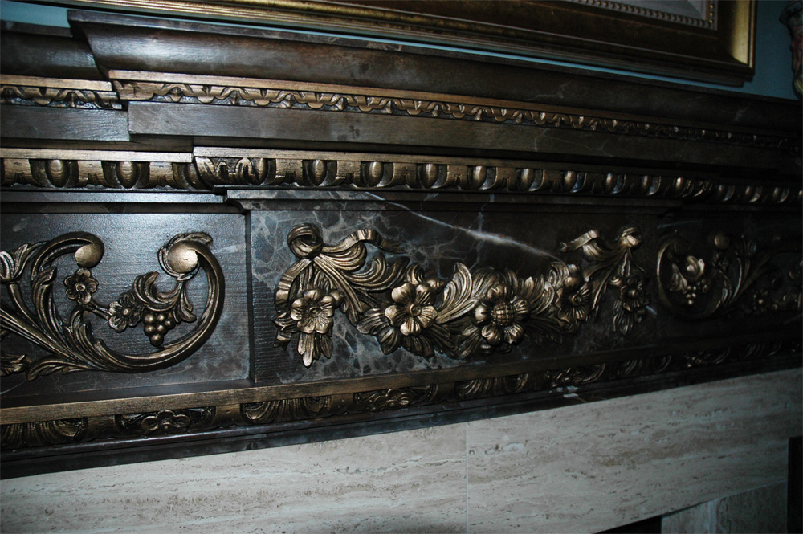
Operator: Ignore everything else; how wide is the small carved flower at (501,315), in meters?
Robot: The small carved flower at (501,315): about 0.070 meters.
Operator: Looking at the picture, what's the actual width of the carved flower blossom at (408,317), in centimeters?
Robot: Around 9.8 centimeters, I'd say.
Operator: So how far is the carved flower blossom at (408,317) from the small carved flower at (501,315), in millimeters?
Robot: Just about 110 millimeters.
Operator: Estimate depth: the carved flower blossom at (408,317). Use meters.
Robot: The depth is 0.574 meters.
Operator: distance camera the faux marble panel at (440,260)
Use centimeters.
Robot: I'd estimate 59.5 centimeters.
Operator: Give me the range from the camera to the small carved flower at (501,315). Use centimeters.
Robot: 60.1 centimeters, roughly.
